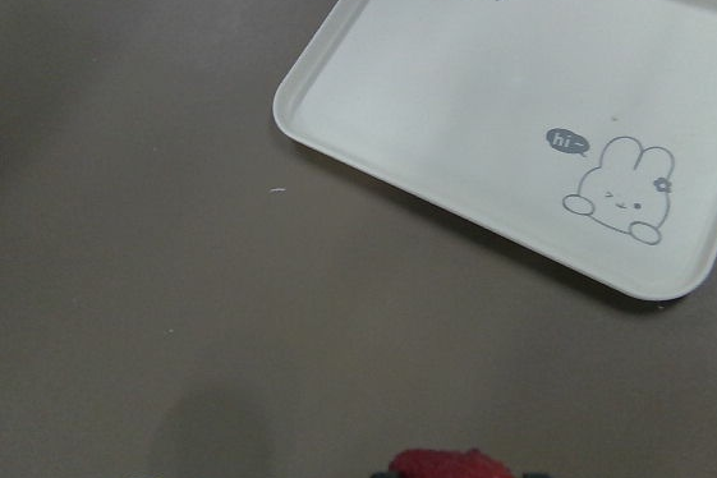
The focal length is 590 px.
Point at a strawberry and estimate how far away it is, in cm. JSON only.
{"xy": [427, 469], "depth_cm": 14.8}
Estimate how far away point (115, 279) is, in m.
0.41
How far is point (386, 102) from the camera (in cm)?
42.4
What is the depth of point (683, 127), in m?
0.37
